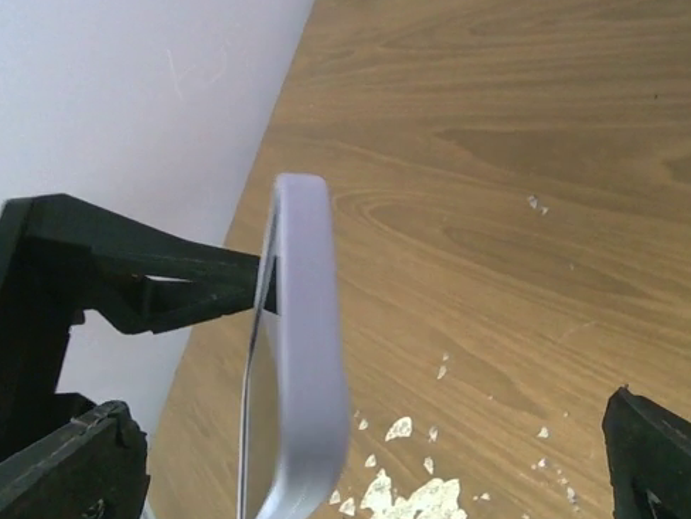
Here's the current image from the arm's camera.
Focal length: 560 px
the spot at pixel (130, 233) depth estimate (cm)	18
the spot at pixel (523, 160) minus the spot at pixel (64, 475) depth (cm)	28
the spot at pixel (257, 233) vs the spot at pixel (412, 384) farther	spot at pixel (257, 233)
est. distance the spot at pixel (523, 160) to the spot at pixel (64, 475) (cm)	33
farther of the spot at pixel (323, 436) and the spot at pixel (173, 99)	spot at pixel (173, 99)
